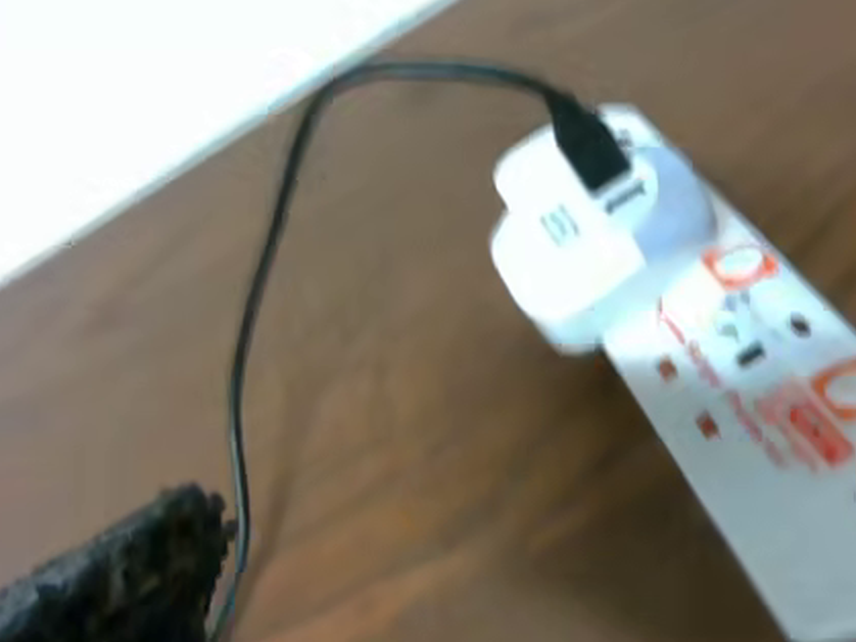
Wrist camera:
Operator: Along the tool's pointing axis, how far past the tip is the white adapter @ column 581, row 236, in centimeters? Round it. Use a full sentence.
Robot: The gripper's remaining advance to be level with the white adapter @ column 581, row 236 is 12 cm.
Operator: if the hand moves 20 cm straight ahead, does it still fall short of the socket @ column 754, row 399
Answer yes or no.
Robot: no
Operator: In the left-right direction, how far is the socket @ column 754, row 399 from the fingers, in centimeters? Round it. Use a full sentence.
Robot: Lining my fingers up with the socket @ column 754, row 399 takes a sideways move of 7 cm right.
